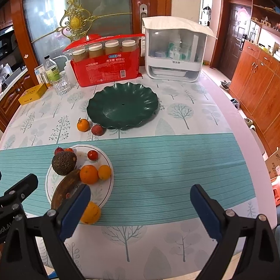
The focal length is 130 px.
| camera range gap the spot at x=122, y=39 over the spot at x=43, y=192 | 0.150 meters. |
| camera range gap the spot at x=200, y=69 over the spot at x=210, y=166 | 0.176 meters. |
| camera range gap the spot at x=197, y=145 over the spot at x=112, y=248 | 0.147 meters. |
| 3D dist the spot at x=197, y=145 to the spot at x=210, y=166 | 0.072 meters. |
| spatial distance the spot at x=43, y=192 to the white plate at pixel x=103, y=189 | 0.183 meters. |
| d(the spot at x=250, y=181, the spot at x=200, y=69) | 0.494 meters. |
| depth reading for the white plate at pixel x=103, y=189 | 0.284 meters. |
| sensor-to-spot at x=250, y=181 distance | 0.273 meters. |
